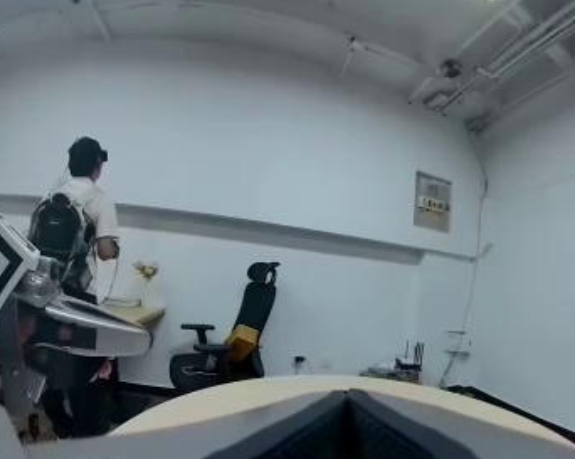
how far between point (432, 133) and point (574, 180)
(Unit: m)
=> That's roughly 1.413 meters.
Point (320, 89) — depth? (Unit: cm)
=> Somewhere near 219.8 centimeters.
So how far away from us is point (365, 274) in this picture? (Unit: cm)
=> It's 207.6 centimeters away.
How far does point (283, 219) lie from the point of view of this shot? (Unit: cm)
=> 197.5 centimeters or so.
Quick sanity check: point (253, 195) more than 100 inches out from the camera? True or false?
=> false
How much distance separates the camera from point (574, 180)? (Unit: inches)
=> Looks like 48.3 inches.
